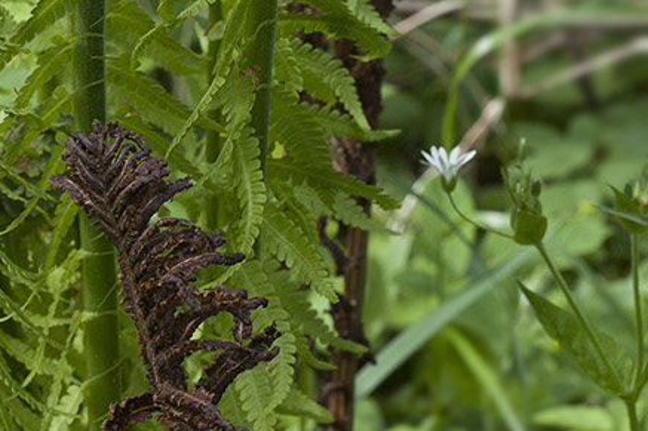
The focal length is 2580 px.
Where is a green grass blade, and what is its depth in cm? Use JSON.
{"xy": [433, 325], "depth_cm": 108.3}
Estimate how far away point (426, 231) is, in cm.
146.6
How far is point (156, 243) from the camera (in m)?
0.801
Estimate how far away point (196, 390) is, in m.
0.802
